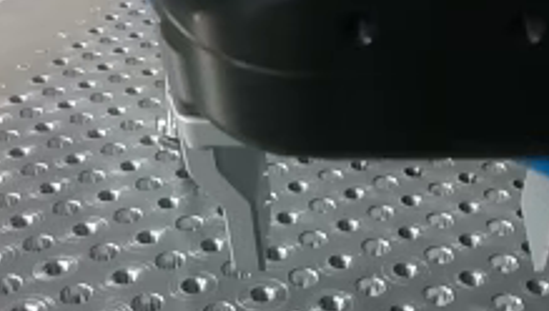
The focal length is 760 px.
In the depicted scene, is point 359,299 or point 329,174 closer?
point 359,299

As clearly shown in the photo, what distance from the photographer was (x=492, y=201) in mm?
260

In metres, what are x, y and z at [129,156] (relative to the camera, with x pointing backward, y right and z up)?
(-0.281, -0.052, -0.001)

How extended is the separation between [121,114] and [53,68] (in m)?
0.05

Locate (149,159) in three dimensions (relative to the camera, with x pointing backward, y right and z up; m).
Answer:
(-0.280, -0.045, -0.002)

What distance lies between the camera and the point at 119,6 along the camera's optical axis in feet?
1.38

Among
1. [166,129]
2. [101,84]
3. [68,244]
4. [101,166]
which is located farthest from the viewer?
[101,84]

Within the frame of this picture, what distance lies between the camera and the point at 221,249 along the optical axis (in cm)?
23.3

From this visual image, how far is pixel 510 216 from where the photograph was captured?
0.826ft

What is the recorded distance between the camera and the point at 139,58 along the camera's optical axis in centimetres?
36.0

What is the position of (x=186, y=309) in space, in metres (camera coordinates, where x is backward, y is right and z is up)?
(-0.209, -0.024, -0.042)

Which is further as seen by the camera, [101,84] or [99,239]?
[101,84]

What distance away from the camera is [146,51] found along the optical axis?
36.7cm

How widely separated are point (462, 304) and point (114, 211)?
114 mm

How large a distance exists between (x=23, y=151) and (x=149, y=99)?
59 millimetres

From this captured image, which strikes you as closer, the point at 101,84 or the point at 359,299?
the point at 359,299

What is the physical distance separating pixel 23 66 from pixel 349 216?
17.5cm

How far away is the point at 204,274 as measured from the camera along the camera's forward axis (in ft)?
0.73

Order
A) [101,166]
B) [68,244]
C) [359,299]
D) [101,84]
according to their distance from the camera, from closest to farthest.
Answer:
[359,299] < [68,244] < [101,166] < [101,84]

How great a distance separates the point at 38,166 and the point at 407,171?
5.14 inches

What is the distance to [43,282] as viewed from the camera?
0.22 m

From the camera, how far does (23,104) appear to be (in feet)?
1.04
